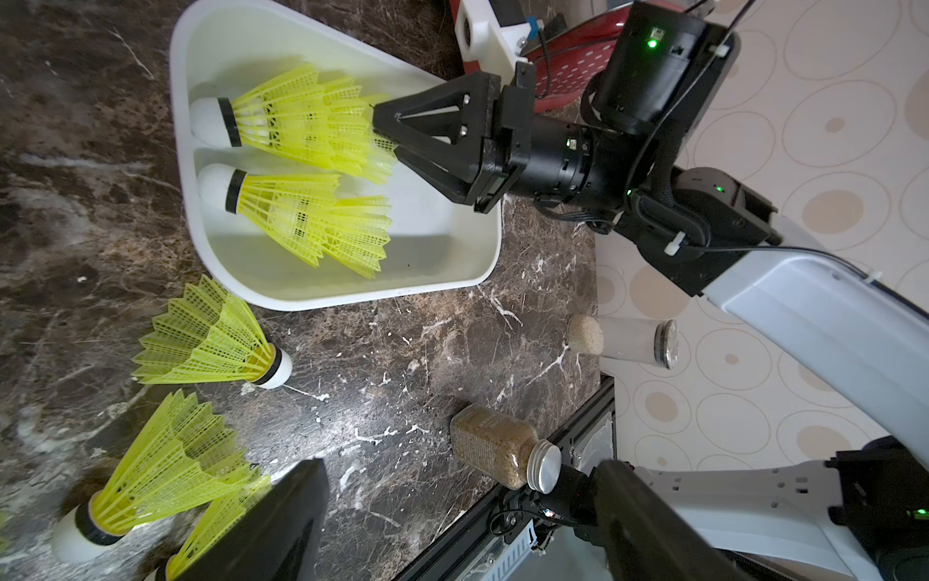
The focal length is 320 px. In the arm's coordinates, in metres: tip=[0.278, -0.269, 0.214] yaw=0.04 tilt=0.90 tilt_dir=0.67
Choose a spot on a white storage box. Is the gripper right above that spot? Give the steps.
White storage box: at (236, 41)
Spot straight below the gripper: (273, 373)
Gap right in the image ≈ -0.026 m
Gap up in the image ≈ 0.185 m
Image right, in the arm's axes = (cos(yaw), sin(yaw)) = (cos(0.04), sin(0.04)) = (0.999, 0.040)
Image up, in the arm's axes = (-sin(yaw), cos(yaw)) = (-0.040, 0.999)
Move = gap right × image right + gap up × image up = -0.026 × (0.999, 0.040) + 0.185 × (-0.040, 0.999) = (-0.033, 0.184) m
Target = tip + move = (0.278, -0.269) + (-0.033, 0.184) = (0.245, -0.085) m
Distance to move = √((-0.033)² + 0.184²) = 0.187 m
Lined up (within 0.02 m)? 0.187 ≥ 0.02, so no
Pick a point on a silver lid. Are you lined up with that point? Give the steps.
Silver lid: at (543, 470)
Spot straight below the gripper: (273, 373)
Gap right in the image ≈ 0.202 m
Gap up in the image ≈ -0.105 m
Image right, in the arm's axes = (cos(yaw), sin(yaw)) = (cos(0.04), sin(0.04)) = (0.999, 0.040)
Image up, in the arm's axes = (-sin(yaw), cos(yaw)) = (-0.040, 0.999)
Move = gap right × image right + gap up × image up = 0.202 × (0.999, 0.040) + (-0.105) × (-0.040, 0.999) = (0.206, -0.097) m
Target = tip + move = (0.278, -0.269) + (0.206, -0.097) = (0.484, -0.366) m
Distance to move = √(0.206² + (-0.097)²) = 0.228 m
Lined up (within 0.02 m)? 0.228 ≥ 0.02, so no
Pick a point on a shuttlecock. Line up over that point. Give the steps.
Shuttlecock: at (182, 466)
Spot straight below the gripper: (273, 373)
Gap right in the image ≈ -0.049 m
Gap up in the image ≈ -0.032 m
Image right, in the arm's axes = (cos(yaw), sin(yaw)) = (cos(0.04), sin(0.04)) = (0.999, 0.040)
Image up, in the arm's axes = (-sin(yaw), cos(yaw)) = (-0.040, 0.999)
Move = gap right × image right + gap up × image up = -0.049 × (0.999, 0.040) + (-0.032) × (-0.040, 0.999) = (-0.048, -0.034) m
Target = tip + move = (0.278, -0.269) + (-0.048, -0.034) = (0.230, -0.303) m
Distance to move = √((-0.048)² + (-0.034)²) = 0.059 m
Lined up already (within 0.02 m)? 0.059 ≥ 0.02, so no
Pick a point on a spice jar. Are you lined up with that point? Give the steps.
Spice jar: at (495, 442)
Spot straight below the gripper: (273, 373)
Gap right in the image ≈ 0.189 m
Gap up in the image ≈ -0.090 m
Image right, in the arm's axes = (cos(yaw), sin(yaw)) = (cos(0.04), sin(0.04)) = (0.999, 0.040)
Image up, in the arm's axes = (-sin(yaw), cos(yaw)) = (-0.040, 0.999)
Move = gap right × image right + gap up × image up = 0.189 × (0.999, 0.040) + (-0.090) × (-0.040, 0.999) = (0.192, -0.082) m
Target = tip + move = (0.278, -0.269) + (0.192, -0.082) = (0.470, -0.351) m
Distance to move = √(0.192² + (-0.082)²) = 0.209 m
Lined up (within 0.02 m)? 0.209 ≥ 0.02, so no
